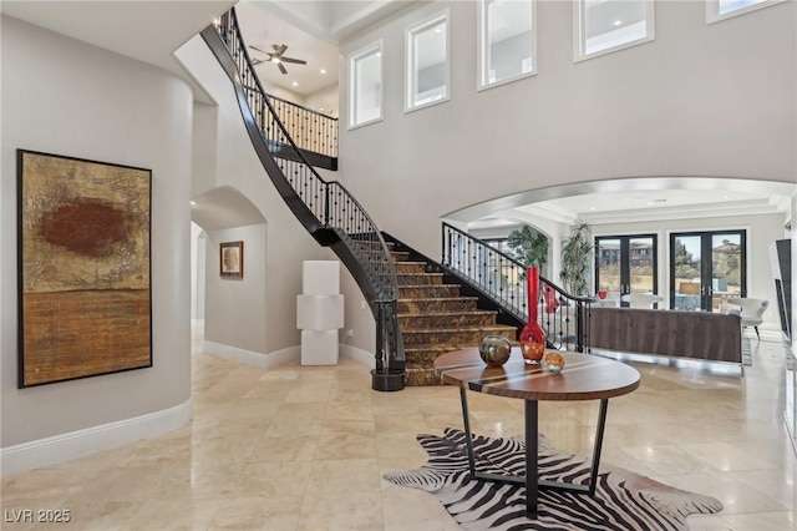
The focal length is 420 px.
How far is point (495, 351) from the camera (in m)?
2.486
